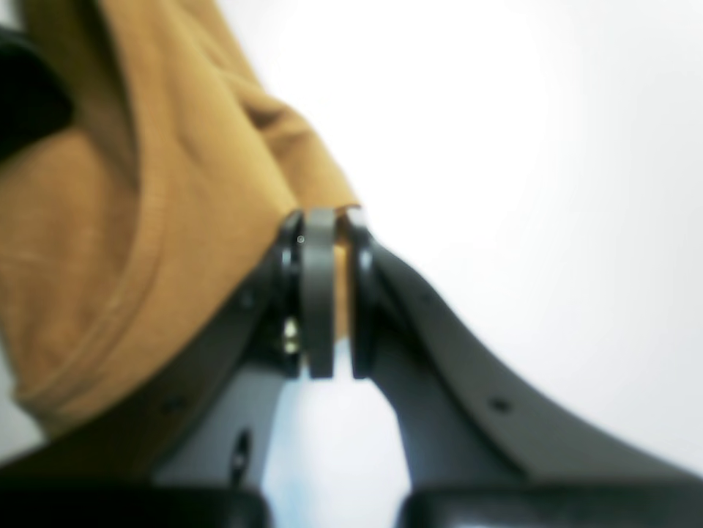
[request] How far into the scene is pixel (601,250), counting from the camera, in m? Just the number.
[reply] 0.233
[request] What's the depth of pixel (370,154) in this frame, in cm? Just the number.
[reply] 22.1
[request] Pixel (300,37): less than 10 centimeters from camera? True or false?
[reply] false
